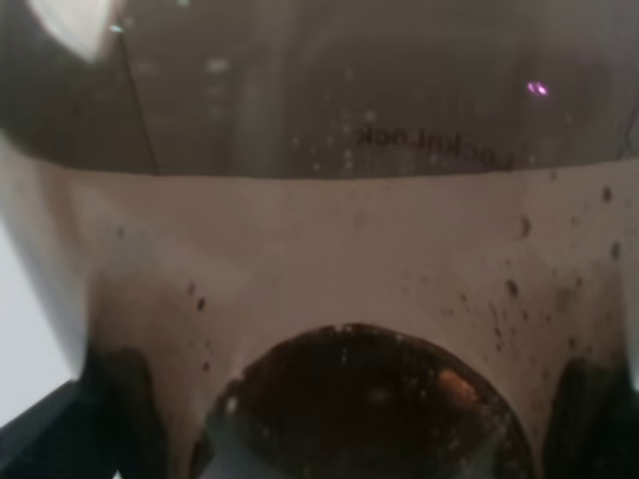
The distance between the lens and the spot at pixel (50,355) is 24 cm.
